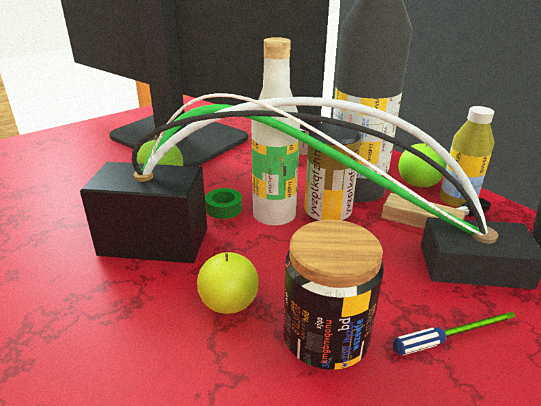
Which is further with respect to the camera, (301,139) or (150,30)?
(150,30)

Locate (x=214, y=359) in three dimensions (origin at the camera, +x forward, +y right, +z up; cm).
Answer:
(41.5, -5.2, -14.5)

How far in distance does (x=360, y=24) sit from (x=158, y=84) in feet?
1.217

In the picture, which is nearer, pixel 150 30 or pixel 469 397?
pixel 469 397

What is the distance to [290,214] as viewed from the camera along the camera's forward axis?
59.9cm

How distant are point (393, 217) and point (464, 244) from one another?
0.124 metres

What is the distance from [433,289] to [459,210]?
0.469 feet

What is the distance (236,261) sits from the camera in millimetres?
445

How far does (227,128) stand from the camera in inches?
33.28

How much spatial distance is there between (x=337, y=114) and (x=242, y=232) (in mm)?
205

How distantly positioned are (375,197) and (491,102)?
51.0 cm

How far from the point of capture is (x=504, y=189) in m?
1.018

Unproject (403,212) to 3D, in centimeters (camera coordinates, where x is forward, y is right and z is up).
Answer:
(59.3, 17.6, -1.3)

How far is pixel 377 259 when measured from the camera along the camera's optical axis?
0.361 m

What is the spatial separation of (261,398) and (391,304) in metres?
0.177

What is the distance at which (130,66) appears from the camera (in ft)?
2.700

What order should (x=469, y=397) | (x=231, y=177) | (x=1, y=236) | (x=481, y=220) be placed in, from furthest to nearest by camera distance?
(x=231, y=177), (x=1, y=236), (x=481, y=220), (x=469, y=397)

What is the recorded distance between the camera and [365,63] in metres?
0.544

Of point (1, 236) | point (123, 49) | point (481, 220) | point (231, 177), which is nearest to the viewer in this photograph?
point (481, 220)

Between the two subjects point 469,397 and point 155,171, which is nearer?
point 469,397

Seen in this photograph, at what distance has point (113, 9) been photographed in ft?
2.571

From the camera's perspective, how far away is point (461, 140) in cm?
59.8

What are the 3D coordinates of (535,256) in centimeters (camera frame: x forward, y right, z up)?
(47.5, 28.2, -5.6)
